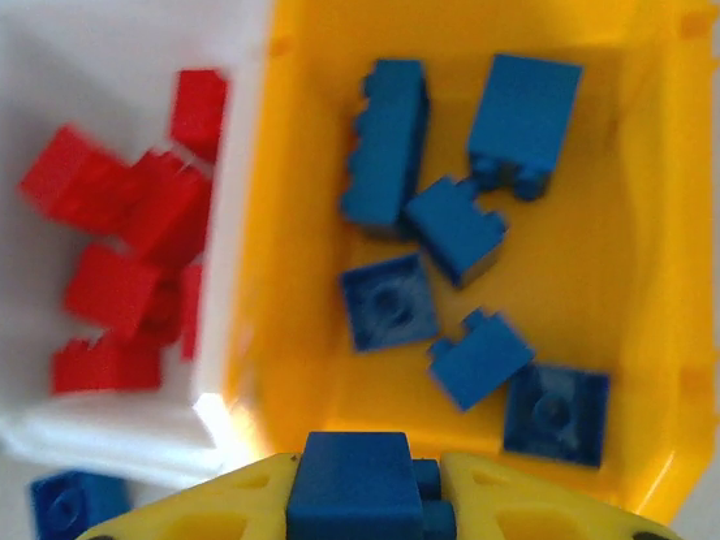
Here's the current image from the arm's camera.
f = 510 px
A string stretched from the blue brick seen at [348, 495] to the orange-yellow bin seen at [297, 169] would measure 0.11 m.
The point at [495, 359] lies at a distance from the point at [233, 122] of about 0.11 m.
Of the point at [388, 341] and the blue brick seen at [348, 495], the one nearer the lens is the blue brick seen at [348, 495].
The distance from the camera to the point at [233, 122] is 0.16 m.
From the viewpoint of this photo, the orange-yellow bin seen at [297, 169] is 0.16 m away.
